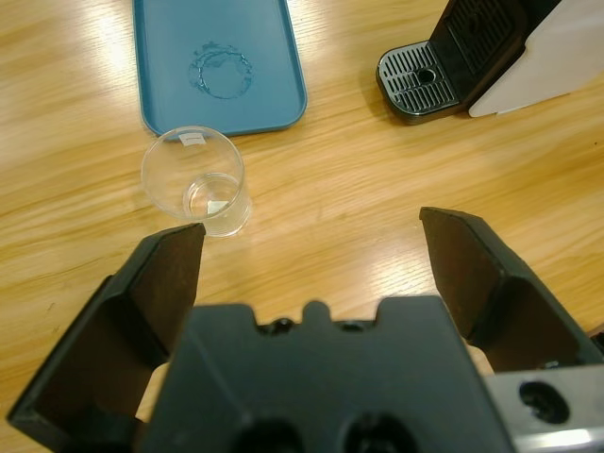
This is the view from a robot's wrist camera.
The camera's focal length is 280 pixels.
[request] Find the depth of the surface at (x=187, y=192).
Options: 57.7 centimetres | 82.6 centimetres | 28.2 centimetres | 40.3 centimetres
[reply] 28.2 centimetres
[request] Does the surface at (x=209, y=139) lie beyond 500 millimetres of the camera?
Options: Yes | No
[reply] No
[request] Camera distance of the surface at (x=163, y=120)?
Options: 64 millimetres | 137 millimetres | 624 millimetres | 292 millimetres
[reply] 292 millimetres
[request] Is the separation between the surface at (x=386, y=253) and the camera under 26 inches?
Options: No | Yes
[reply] Yes
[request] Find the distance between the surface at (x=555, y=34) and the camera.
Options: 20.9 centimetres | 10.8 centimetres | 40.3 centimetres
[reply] 20.9 centimetres
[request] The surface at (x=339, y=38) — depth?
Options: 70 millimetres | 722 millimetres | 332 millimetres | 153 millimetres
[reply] 332 millimetres
